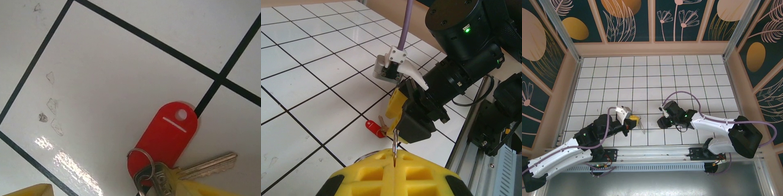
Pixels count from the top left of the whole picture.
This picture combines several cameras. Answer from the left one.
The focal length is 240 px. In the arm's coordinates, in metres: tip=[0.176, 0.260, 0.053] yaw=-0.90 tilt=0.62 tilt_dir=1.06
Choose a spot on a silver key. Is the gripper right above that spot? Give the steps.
Silver key: pixel (186, 174)
Going straight down, the gripper lands at: (132, 176)
Error right in the image ≈ 0.028 m
Error up in the image ≈ 0.002 m
Image right, in the arm's axes = (cos(yaw), sin(yaw)) = (cos(-0.90), sin(-0.90)) = (0.622, -0.783)
Image up, in the arm's axes = (-sin(yaw), cos(yaw)) = (0.783, 0.622)
Move = error right · image right + error up · image up = 0.028 · (0.622, -0.783) + 0.002 · (0.783, 0.622) = (0.019, -0.021) m
Target = tip + move = (0.176, 0.260) + (0.019, -0.021) = (0.195, 0.239) m
Length of the move = √(0.019² + (-0.021)²) = 0.028 m
Lined up (within 0.02 m)? 0.028 ≥ 0.02, so no
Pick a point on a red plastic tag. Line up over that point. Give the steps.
Red plastic tag: pixel (165, 135)
Going straight down, the gripper lands at: (132, 176)
Error right in the image ≈ 0.018 m
Error up in the image ≈ 0.023 m
Image right, in the arm's axes = (cos(yaw), sin(yaw)) = (cos(-0.90), sin(-0.90)) = (0.622, -0.783)
Image up, in the arm's axes = (-sin(yaw), cos(yaw)) = (0.783, 0.622)
Move = error right · image right + error up · image up = 0.018 · (0.622, -0.783) + 0.023 · (0.783, 0.622) = (0.029, 0.000) m
Target = tip + move = (0.176, 0.260) + (0.029, 0.000) = (0.205, 0.260) m
Length of the move = √(0.029² + 0.000²) = 0.029 m
Lined up before moving (within 0.02 m)? 0.029 ≥ 0.02, so no
